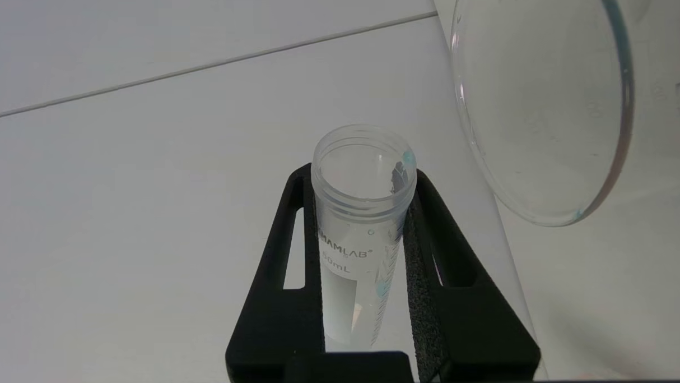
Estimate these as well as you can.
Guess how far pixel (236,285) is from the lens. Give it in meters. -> Approx. 0.362 metres
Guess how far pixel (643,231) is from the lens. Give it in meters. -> Approx. 0.219 metres
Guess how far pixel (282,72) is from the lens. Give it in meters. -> Approx. 0.390 metres
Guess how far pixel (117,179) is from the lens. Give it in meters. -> Approx. 0.378 metres
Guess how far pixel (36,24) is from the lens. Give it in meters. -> Approx. 0.407 metres
